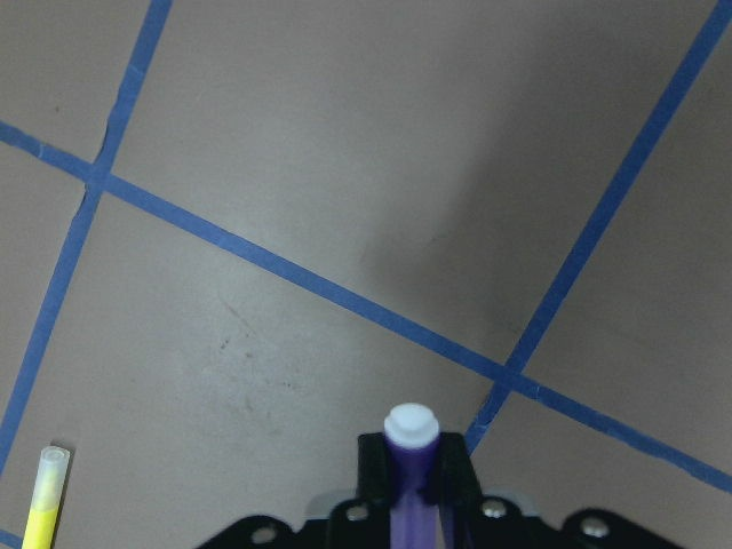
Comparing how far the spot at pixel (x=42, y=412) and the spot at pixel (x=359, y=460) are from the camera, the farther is the spot at pixel (x=42, y=412).
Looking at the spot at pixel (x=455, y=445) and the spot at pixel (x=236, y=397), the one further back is the spot at pixel (x=236, y=397).
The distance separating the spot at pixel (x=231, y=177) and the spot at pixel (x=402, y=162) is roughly 0.087m.
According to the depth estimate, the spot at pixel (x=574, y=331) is 0.282m from the camera.
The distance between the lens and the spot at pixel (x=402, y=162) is 0.266m.
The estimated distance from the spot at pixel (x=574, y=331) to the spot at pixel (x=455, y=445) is 0.163m.
